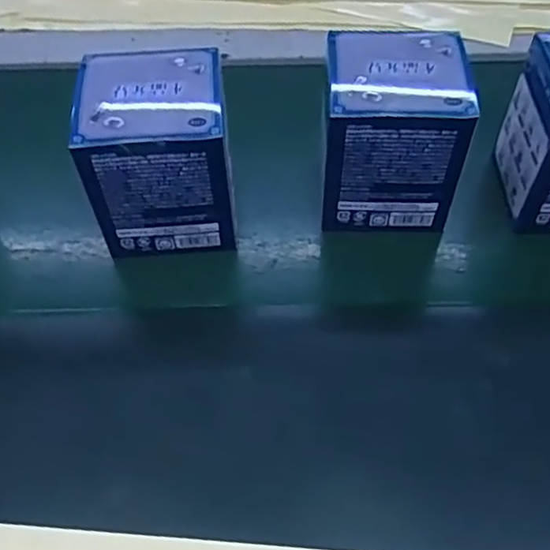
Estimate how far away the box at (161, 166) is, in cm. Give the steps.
Edge pixels: (151, 51), (151, 254)
Actual size ≈ 12.6 cm
Size in pixels = 254 − 51 = 203 px
Focal length ≈ 610 px
Depth = focal length × actual size ÷ size in pixels = 610 × 12.6 ÷ 203 = 37.9 cm
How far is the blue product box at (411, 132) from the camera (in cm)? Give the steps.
Edge pixels: (401, 31), (401, 230)
Actual size ≈ 12.5 cm
Size in pixels = 230 − 31 = 199 px
Depth = focal length × actual size ÷ size in pixels = 610 × 12.5 ÷ 199 = 38.3 cm
